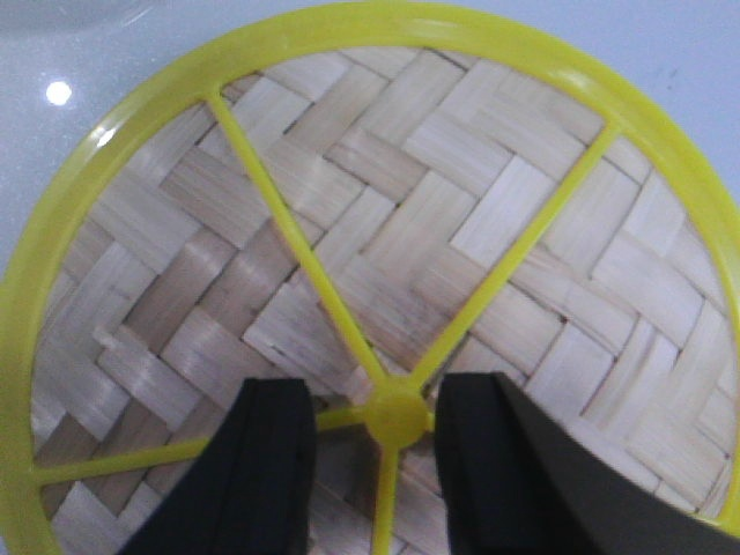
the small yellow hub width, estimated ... 1.5 cm
